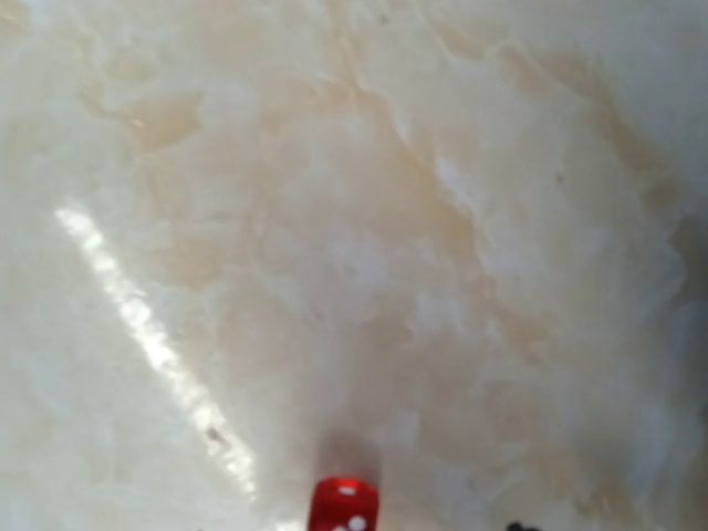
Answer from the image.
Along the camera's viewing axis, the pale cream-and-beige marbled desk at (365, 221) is 14 centimetres out.
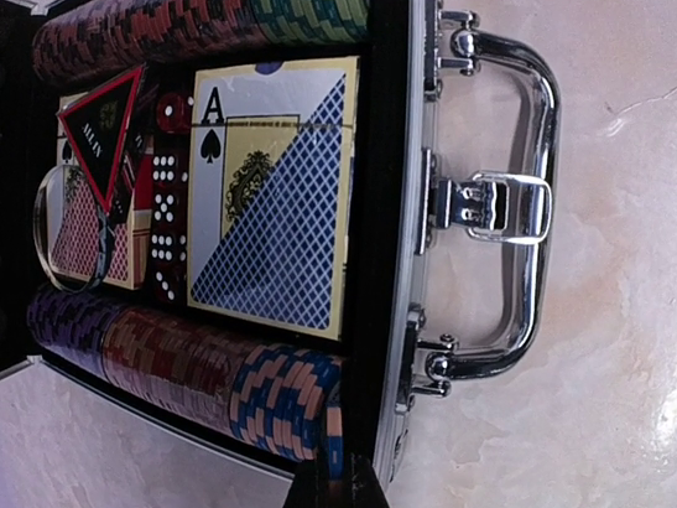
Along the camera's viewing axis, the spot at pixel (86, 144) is 16 centimetres out.
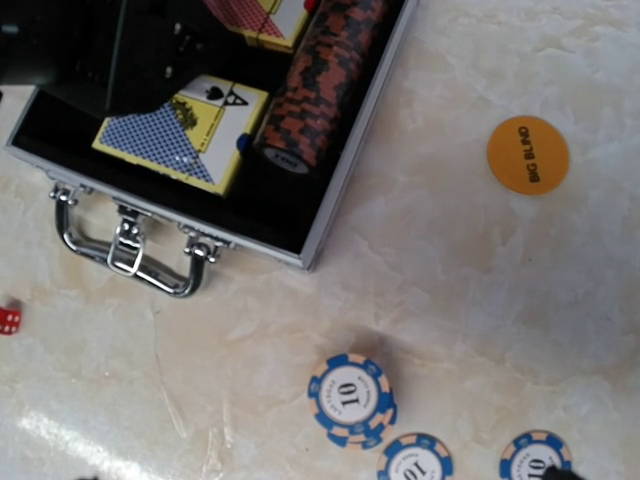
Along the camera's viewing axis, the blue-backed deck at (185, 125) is 28 centimetres out.
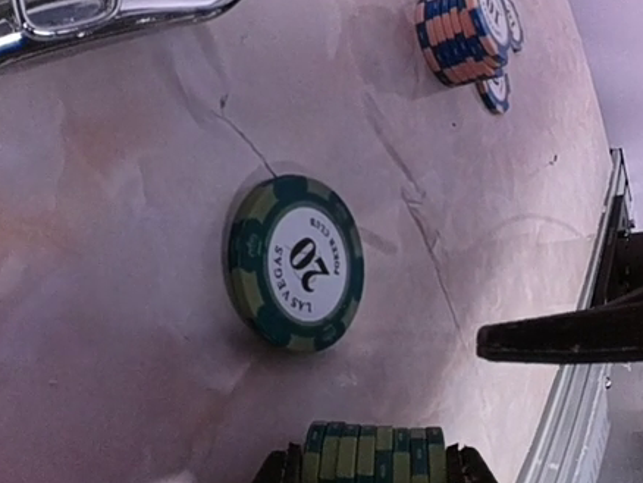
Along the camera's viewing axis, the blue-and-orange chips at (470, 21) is 16 centimetres out.
